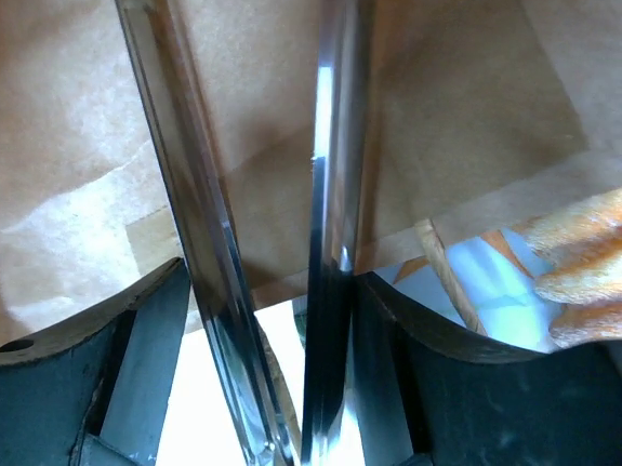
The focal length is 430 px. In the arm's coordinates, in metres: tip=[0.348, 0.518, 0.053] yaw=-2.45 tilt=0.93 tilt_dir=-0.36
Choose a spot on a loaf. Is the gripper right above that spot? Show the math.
Loaf: pixel (590, 260)
Spot straight below the gripper: (262, 264)
Gap right in the image ~ 0.093 m
Gap up in the image ~ 0.010 m
Image right, in the arm's axes = (cos(yaw), sin(yaw)) = (cos(-2.45), sin(-2.45)) = (-0.770, -0.638)
Image up, in the arm's axes = (-sin(yaw), cos(yaw)) = (0.638, -0.770)
Move = gap right * image right + gap up * image up = 0.093 * (-0.770, -0.638) + 0.010 * (0.638, -0.770) = (-0.065, -0.067) m
New position = tip + move = (0.348, 0.518) + (-0.065, -0.067) = (0.283, 0.451) m
Distance to move = sqrt((-0.065)**2 + (-0.067)**2) = 0.093 m
Lined up (within 0.02 m)? 0.093 >= 0.02, so no
